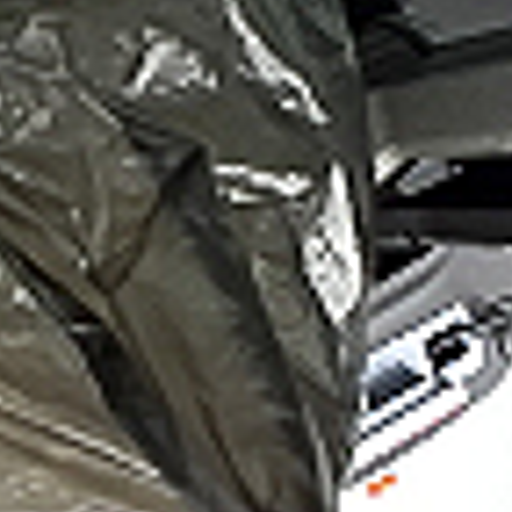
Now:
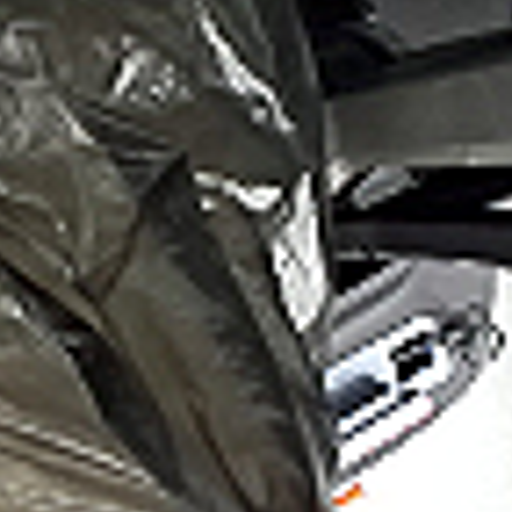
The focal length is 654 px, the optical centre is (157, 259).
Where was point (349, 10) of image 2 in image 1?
[387, 3]
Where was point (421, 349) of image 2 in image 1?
[452, 341]
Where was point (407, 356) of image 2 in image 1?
[440, 347]
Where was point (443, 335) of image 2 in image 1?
[477, 325]
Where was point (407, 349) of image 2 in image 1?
[440, 338]
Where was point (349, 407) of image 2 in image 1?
[380, 398]
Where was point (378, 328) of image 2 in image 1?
[411, 317]
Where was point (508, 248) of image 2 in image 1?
out of view
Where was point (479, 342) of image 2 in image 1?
out of view
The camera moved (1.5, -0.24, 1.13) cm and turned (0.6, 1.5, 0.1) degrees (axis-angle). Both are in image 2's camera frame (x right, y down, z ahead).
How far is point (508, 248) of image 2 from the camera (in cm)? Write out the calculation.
Match in image 1: out of view, so can't triangulate
Estimated depth ≈ 22.5 cm
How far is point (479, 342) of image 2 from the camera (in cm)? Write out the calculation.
Match in image 1: out of view, so can't triangulate
Estimated depth ≈ 53.9 cm
